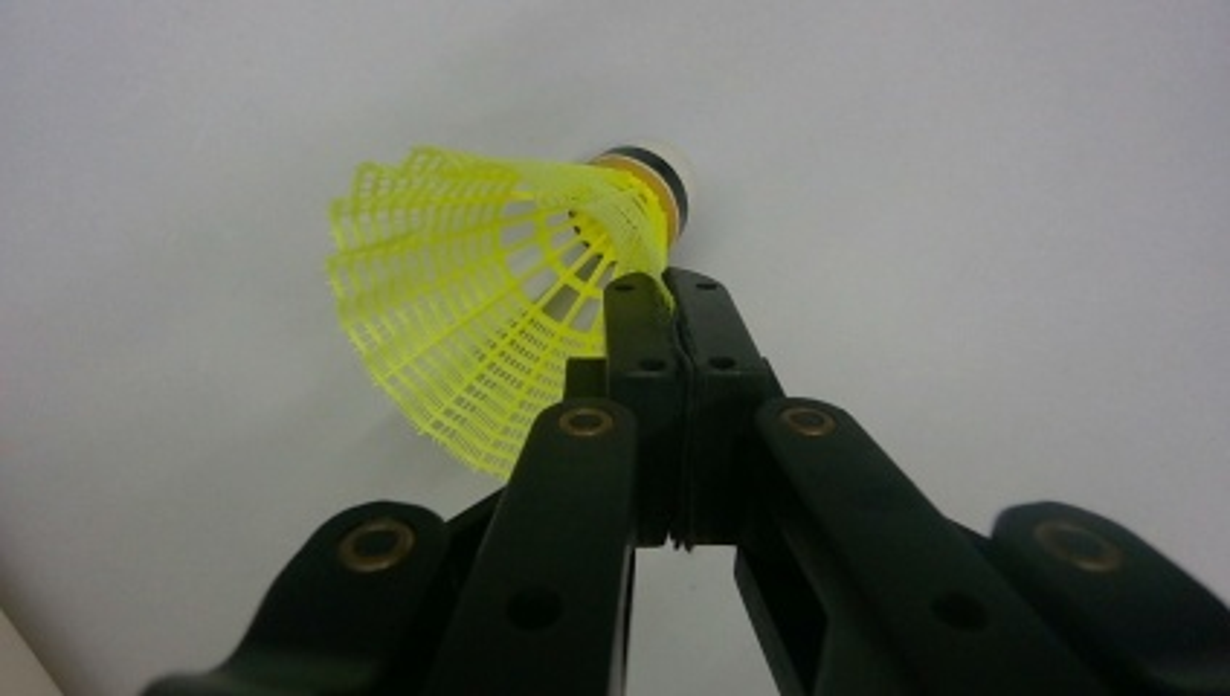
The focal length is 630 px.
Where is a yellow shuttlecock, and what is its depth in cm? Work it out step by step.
Pixel: (480, 291)
Edges: (383, 386), (551, 164)
Size in pixels = sqrt((551 - 383)^2 + (386 - 164)^2) = 278 px
Real size: about 6.2 cm
Depth = focal length * real size / size in pixels = 630 * 6.2 / 278 = 14.1 cm
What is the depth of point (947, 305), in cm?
17.1
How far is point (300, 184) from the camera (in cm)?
15.9
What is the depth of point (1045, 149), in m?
0.180
